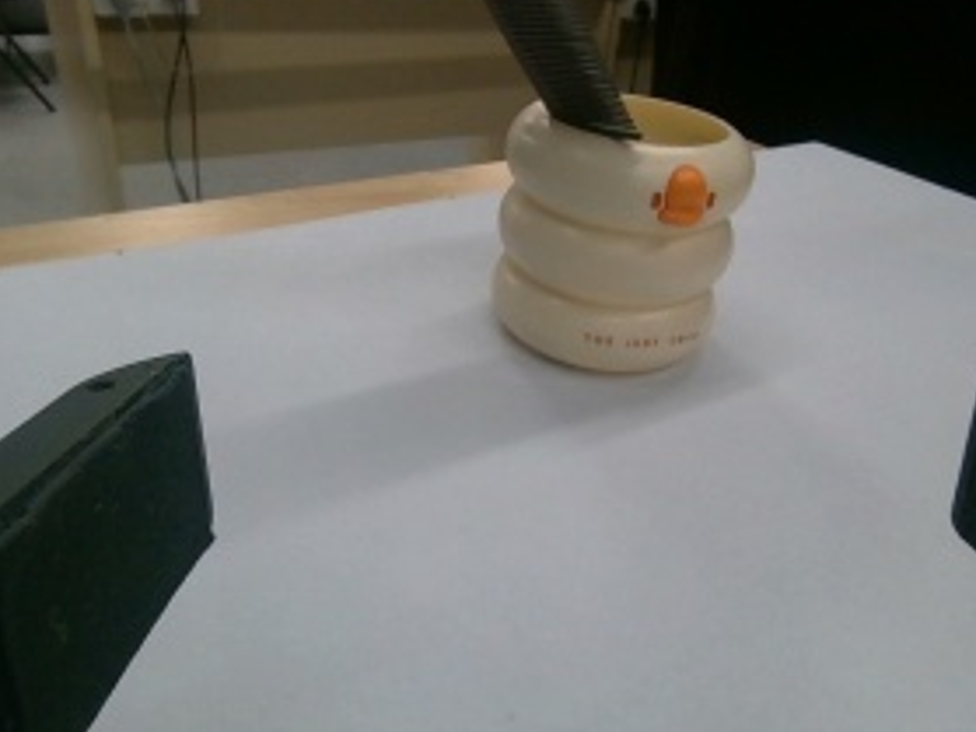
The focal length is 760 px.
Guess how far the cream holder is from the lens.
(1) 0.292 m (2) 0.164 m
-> (1)
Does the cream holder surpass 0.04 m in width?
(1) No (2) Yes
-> (2)
